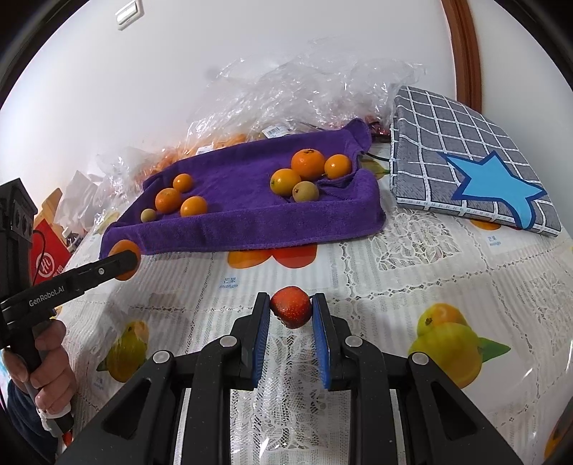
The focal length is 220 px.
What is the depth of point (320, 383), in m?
0.107
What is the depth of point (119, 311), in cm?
17.5
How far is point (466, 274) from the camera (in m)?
0.132
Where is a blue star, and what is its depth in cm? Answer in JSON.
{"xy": [465, 157], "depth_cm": 21.1}
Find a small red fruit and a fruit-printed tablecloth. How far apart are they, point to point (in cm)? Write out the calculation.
Small red fruit: pixel (291, 306), depth ≈ 11.0 cm
Fruit-printed tablecloth: pixel (394, 286), depth ≈ 14.5 cm
Offset in the image plane ≈ 7.4 cm
Depth offset = 14.5 - 11.0 = 3.5 cm
Total distance = sqrt(offset in the image plane^2 + depth offset^2) = sqrt(7.4^2 + 3.5^2) = 8.2 cm
